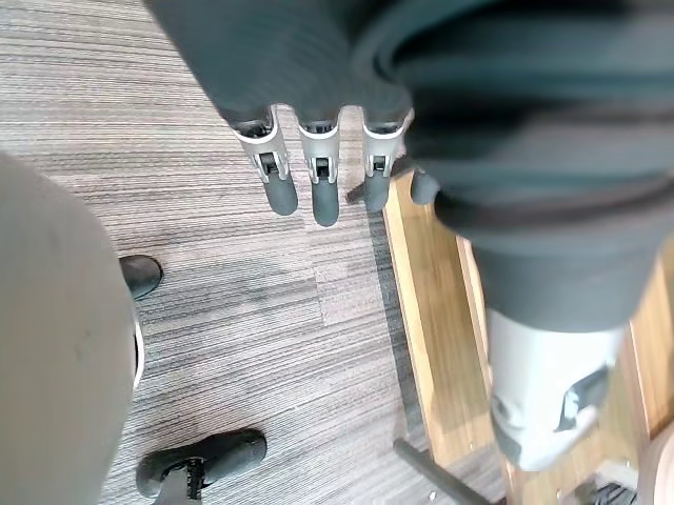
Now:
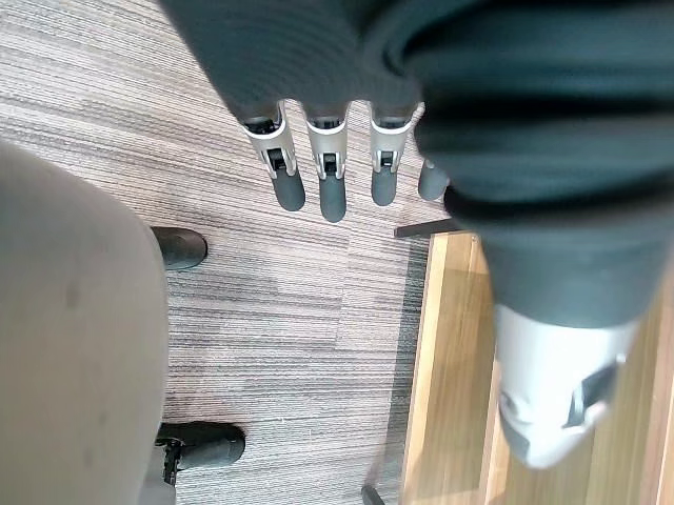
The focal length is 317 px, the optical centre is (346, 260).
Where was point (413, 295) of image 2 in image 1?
[383, 252]
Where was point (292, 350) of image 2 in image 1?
[282, 340]
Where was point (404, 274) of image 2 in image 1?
[368, 235]
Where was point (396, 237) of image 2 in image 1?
[349, 202]
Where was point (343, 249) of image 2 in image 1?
[301, 230]
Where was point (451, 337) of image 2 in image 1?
[427, 277]
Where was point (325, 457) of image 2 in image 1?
[348, 427]
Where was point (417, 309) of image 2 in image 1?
[391, 266]
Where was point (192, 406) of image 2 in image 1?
[201, 424]
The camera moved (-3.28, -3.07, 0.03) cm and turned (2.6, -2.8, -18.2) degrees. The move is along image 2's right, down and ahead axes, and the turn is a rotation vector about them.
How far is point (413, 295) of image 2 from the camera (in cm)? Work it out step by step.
Same point in image 1: (383, 252)
Lens distortion: small
Corrected for the turn = (383, 252) rotated by (-2.6, 2.8, 18.2) degrees = (397, 281)
Disparity in x = 397 - 413 = -16 px
Pixels from centre = 397 - 346 = 51 px
Depth = (focal length * move right - pixels from centre * move ahead) / disparity = (317 * (-3.28) - 51 * 0.03) / (-16) = (-1039.76 - 1.53) / (-16) = -1041.29 / (-16) = 65.1 cm
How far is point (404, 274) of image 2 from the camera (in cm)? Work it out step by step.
Same point in image 1: (368, 235)
Lens distortion: small
Corrected for the turn = (368, 235) rotated by (-2.6, 2.8, 18.2) degrees = (388, 260)
Disparity in x = 388 - 404 = -16 px
Pixels from centre = 388 - 346 = 42 px
Depth = (focal length * move right - pixels from centre * move ahead) / disparity = (317 * (-3.28) - 42 * 0.03) / (-16) = (-1039.76 - 1.26) / (-16) = -1041.02 / (-16) = 65.1 cm
